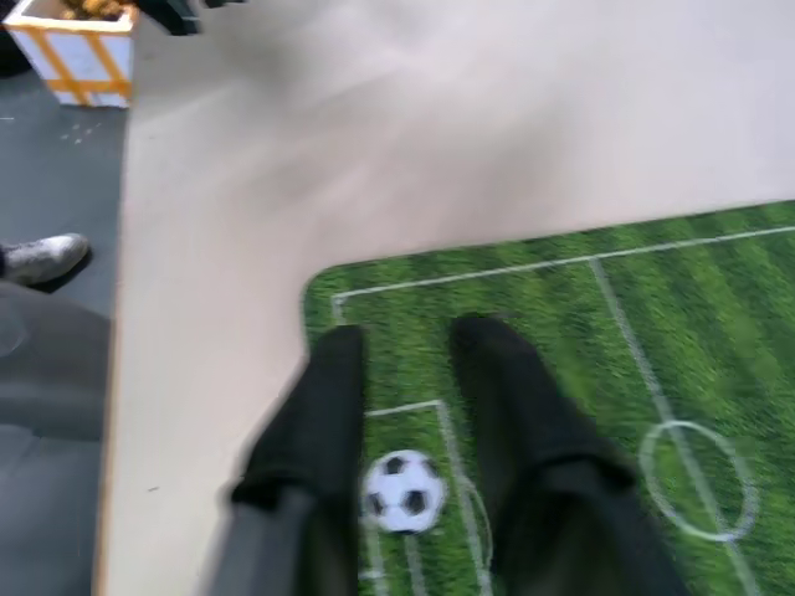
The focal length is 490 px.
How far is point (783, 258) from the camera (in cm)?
19.8
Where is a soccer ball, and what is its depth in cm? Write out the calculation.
Location: (404, 487)
Edges: (404, 451), (404, 532)
Size in the image = 532 − 451 = 81 px
True size ≈ 2.4 cm
Depth = focal length × true size ÷ size in the image = 490 × 2.4 ÷ 81 = 14.5 cm
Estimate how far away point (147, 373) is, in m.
0.17
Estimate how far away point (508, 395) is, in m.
0.07
